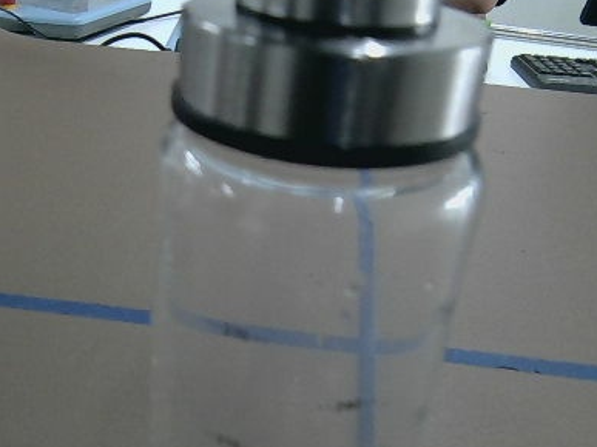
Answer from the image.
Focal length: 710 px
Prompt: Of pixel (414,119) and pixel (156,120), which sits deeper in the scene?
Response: Pixel (156,120).

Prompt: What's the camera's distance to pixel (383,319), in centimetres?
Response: About 15.5 centimeters.

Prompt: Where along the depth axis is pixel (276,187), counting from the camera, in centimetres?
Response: About 12.1 centimeters.

